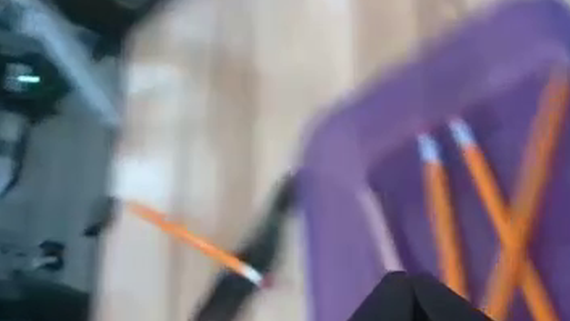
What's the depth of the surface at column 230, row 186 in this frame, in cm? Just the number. 37.5
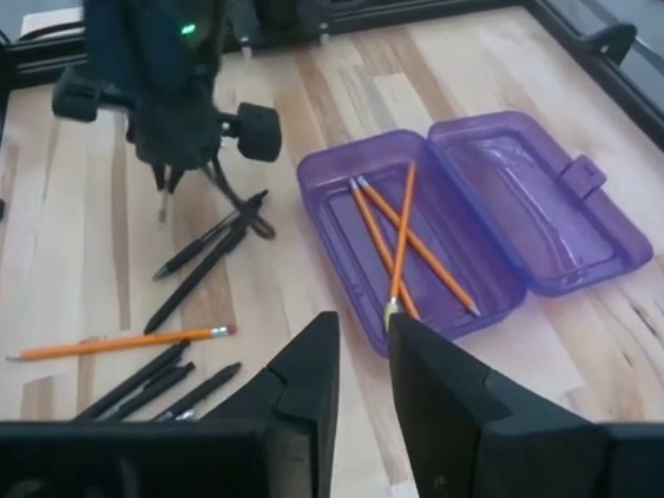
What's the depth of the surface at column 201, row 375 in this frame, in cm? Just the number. 36.3
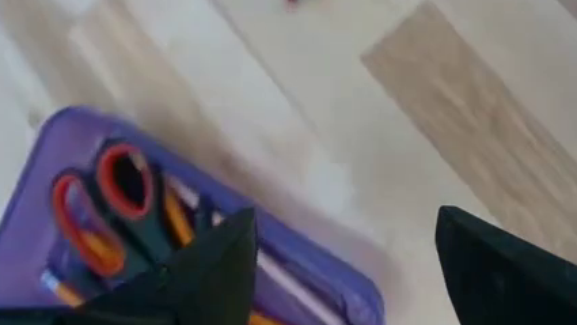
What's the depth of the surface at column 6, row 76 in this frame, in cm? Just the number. 31.5
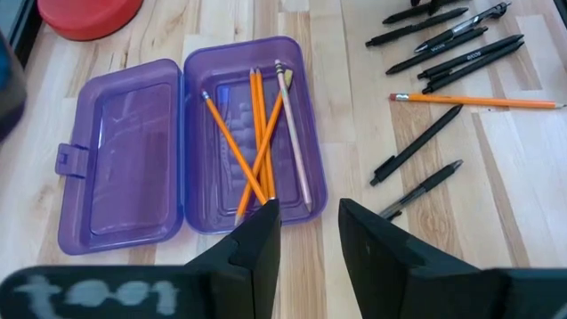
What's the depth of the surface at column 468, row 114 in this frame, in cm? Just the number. 32.7
